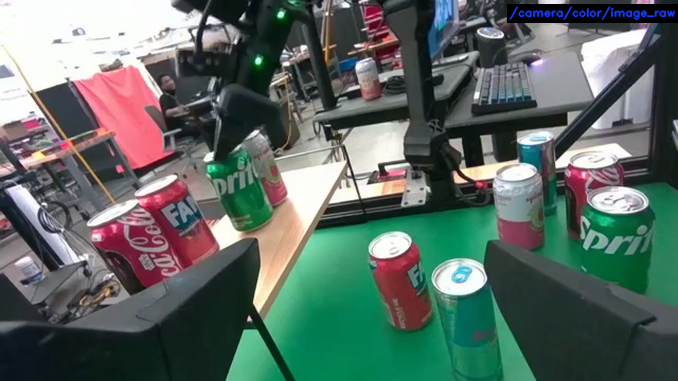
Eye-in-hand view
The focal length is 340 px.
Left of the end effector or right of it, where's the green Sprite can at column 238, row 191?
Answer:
Pretty sure it's left.
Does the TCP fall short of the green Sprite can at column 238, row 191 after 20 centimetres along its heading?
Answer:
Yes.
